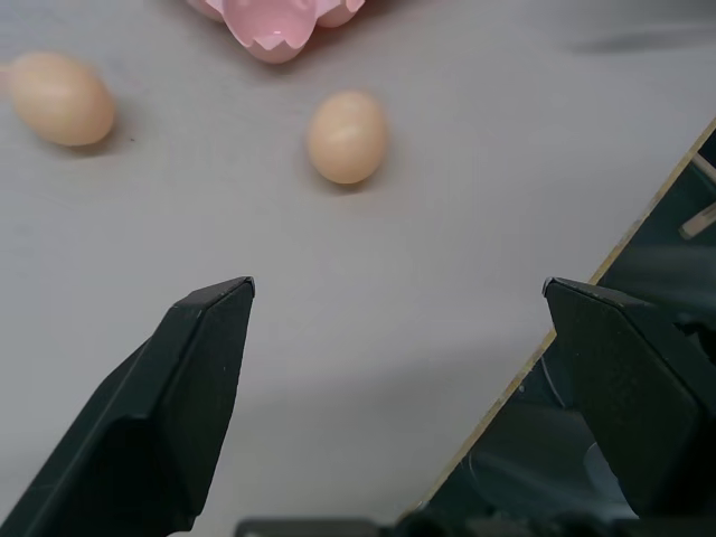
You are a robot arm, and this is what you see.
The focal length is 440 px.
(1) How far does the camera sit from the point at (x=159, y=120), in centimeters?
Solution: The point at (x=159, y=120) lies at roughly 22.2 cm from the camera.
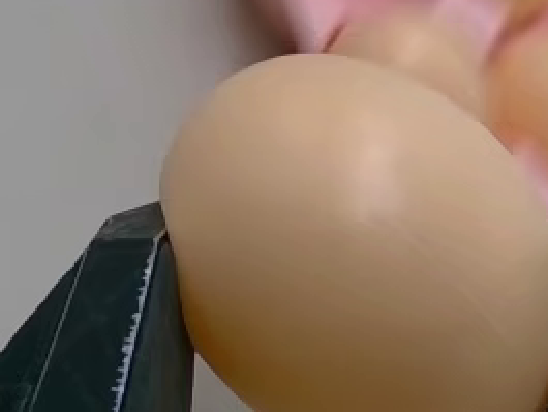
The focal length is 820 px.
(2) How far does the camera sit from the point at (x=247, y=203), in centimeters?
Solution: The point at (x=247, y=203) lies at roughly 8.0 cm from the camera.
